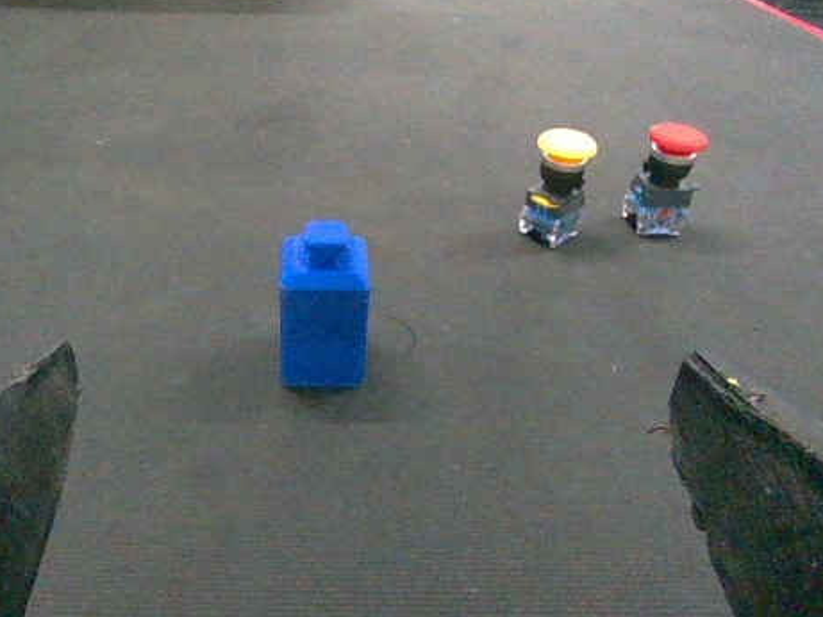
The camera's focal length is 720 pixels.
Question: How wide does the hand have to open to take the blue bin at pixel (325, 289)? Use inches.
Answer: 2 in.

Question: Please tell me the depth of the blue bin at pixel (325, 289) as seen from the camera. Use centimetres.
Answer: 36 cm.

